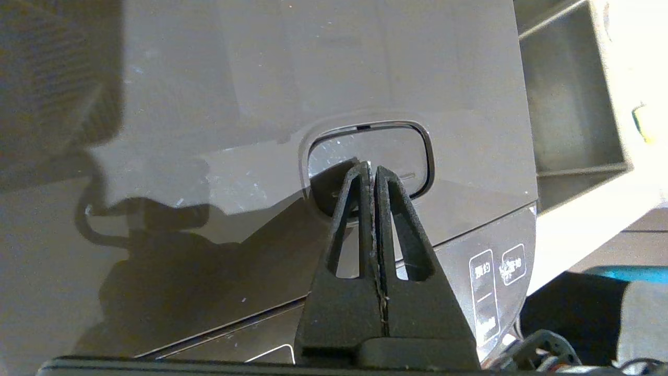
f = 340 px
From the lens, the surface at <1, 172> is about 4 inches away.
In camera coordinates, the surface at <296, 55> has a depth of 6 inches.
The actual distance between the surface at <296, 55> and the surface at <1, 172> is close to 4 inches.
